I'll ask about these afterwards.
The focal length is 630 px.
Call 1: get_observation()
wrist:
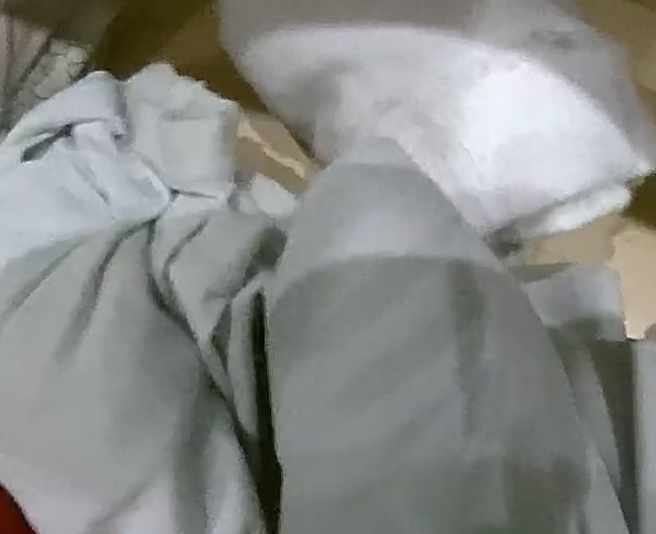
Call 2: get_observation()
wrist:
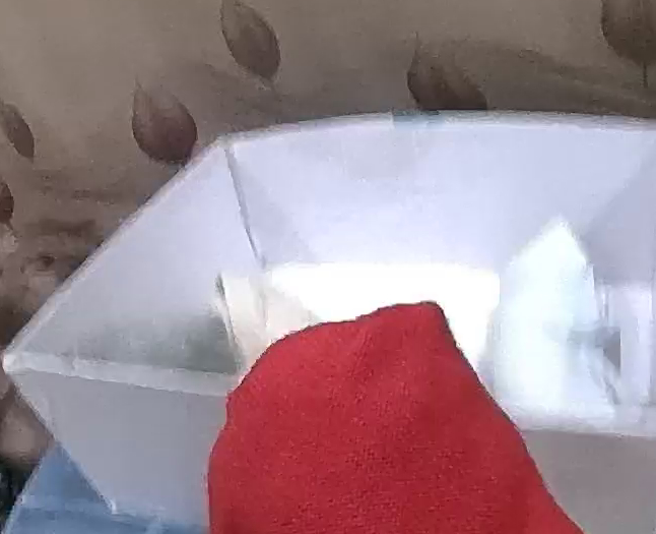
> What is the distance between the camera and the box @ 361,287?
~43.5 cm
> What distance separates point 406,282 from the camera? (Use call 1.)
~8.9 cm
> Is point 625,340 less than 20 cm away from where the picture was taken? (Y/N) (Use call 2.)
N
